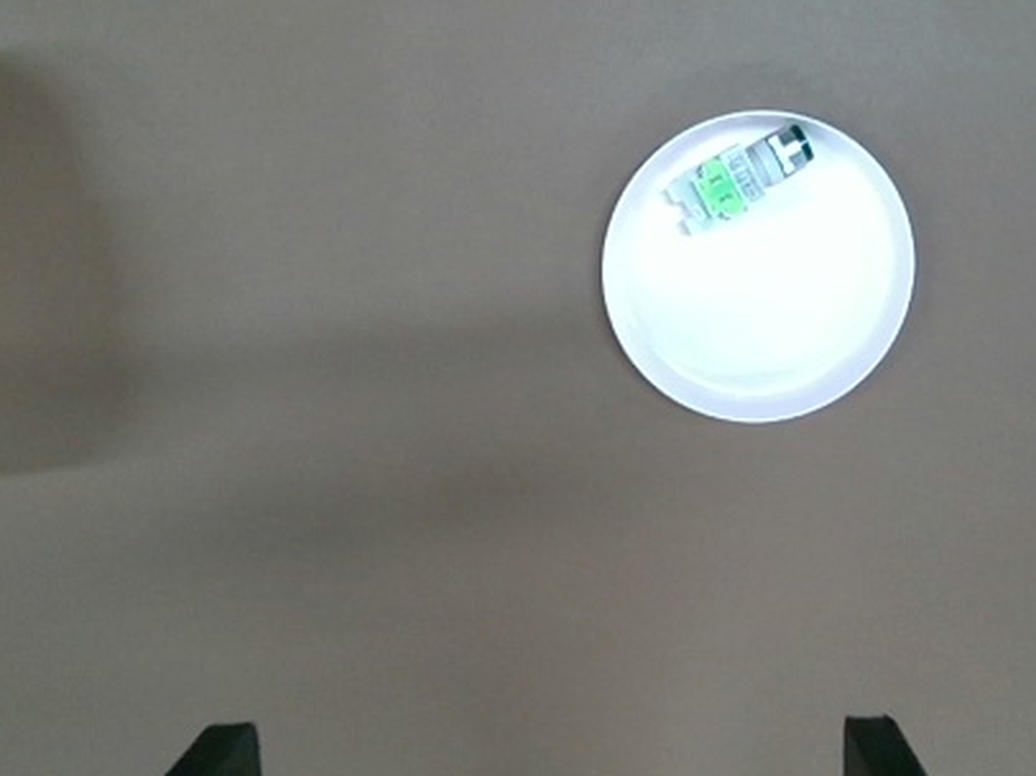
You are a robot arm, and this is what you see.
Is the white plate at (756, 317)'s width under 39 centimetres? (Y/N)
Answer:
Y.
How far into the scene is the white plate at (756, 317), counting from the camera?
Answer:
I'd say 60.5 centimetres.
